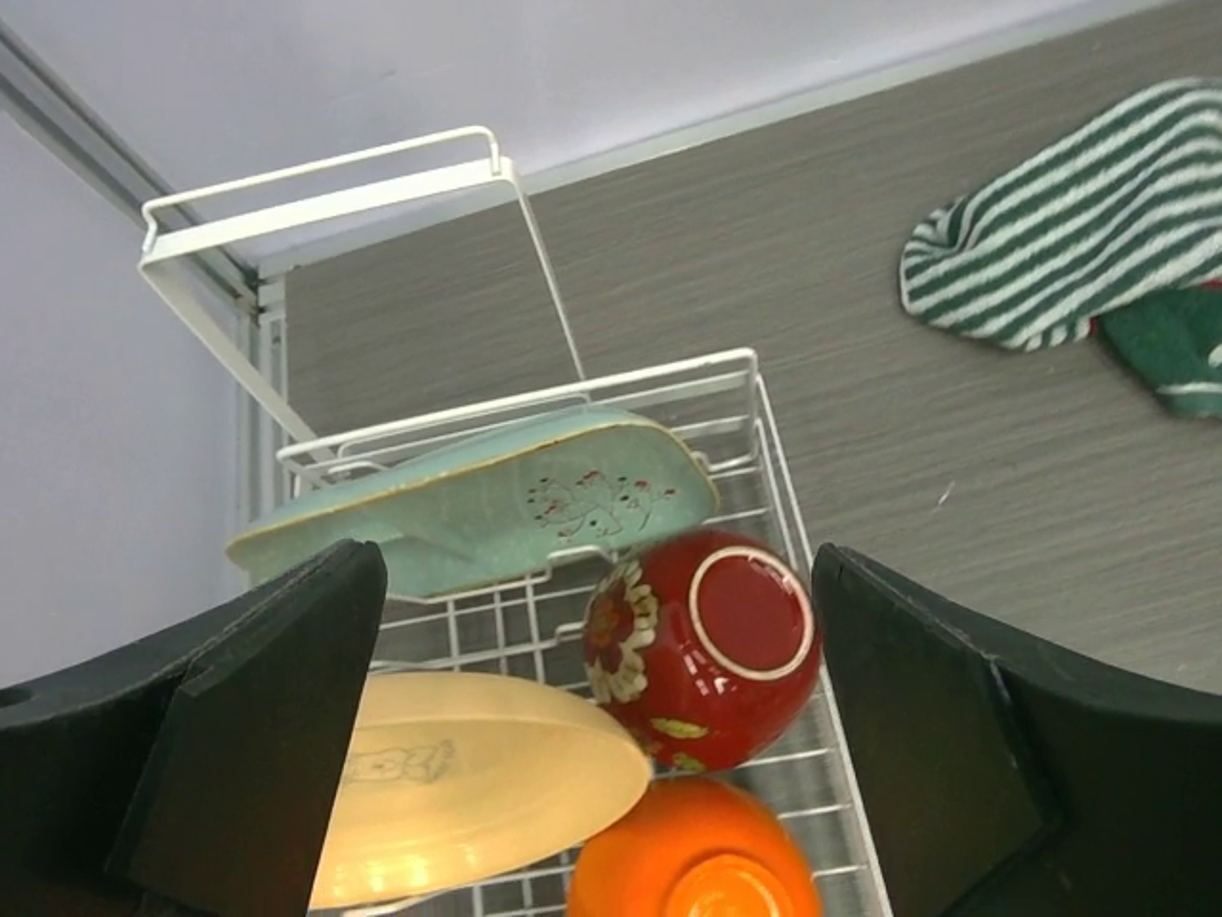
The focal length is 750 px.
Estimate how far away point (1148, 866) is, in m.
0.062
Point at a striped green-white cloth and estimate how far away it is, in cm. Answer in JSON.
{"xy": [1104, 220], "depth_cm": 43.9}
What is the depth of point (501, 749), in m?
0.302
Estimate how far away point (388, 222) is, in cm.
62.7
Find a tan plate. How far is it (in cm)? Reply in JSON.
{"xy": [478, 774], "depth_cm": 31.6}
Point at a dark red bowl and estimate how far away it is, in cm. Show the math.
Location: (701, 640)
Opposite edges: (621, 562), (786, 727)
Apparent size = √((786 − 621)² + (727 − 562)²) = 233 px
True size ≈ 10.2 cm
Depth = focal length × true size ÷ apparent size = 750 × 10.2 ÷ 233 = 32.8 cm
